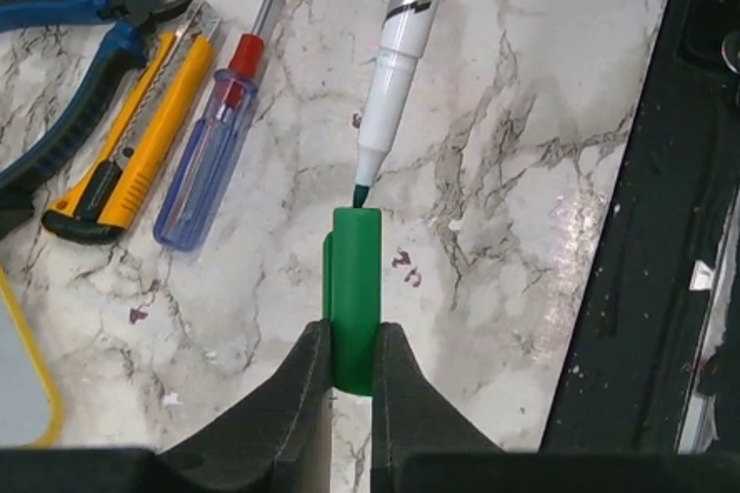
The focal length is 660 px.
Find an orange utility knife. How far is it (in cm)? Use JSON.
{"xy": [94, 214], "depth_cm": 31.9}
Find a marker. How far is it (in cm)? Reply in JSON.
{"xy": [379, 130], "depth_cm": 13.9}
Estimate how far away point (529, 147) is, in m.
0.35
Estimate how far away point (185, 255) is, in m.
0.33
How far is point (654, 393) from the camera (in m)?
0.32
